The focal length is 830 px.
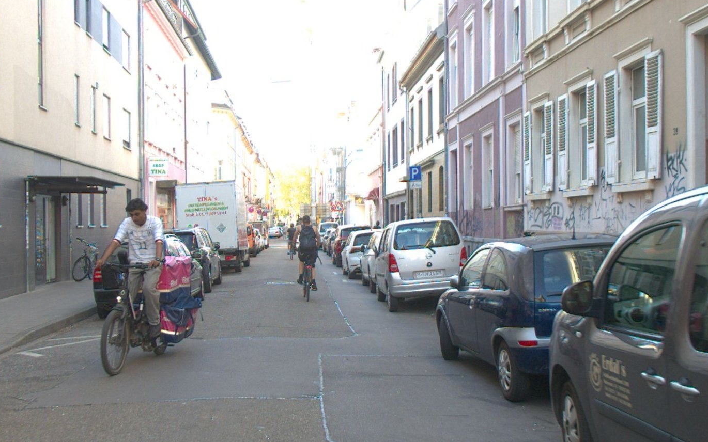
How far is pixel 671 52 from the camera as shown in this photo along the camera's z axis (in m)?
12.4

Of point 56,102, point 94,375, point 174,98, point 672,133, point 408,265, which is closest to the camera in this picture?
point 94,375

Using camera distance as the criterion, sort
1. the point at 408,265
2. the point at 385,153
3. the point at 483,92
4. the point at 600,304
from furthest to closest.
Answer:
the point at 385,153, the point at 483,92, the point at 408,265, the point at 600,304

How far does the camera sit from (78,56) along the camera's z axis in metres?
24.4

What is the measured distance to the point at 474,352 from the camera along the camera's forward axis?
897 centimetres

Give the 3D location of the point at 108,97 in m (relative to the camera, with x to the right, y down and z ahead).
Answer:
(-8.43, -4.05, 28.40)

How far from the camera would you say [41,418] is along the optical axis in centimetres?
688

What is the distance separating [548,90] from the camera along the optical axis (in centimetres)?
1842

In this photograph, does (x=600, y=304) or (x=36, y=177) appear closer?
(x=600, y=304)

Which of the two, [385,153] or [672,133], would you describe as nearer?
[672,133]

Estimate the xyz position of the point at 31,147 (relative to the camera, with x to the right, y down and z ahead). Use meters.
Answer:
(-7.80, -1.69, 19.92)

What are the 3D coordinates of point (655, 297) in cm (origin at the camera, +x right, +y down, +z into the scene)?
(161, 39, 452)

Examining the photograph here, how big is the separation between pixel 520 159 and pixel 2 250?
484 inches

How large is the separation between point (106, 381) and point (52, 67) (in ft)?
50.1

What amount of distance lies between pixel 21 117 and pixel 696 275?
59.3 feet

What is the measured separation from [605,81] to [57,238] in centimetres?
1487

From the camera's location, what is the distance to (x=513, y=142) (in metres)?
21.8

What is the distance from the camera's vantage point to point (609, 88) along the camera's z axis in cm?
1454

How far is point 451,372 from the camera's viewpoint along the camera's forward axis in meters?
9.21

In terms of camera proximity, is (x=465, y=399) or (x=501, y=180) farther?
(x=501, y=180)

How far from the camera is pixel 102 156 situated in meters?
27.2

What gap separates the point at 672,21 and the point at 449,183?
1800 centimetres

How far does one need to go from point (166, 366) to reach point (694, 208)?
683 centimetres
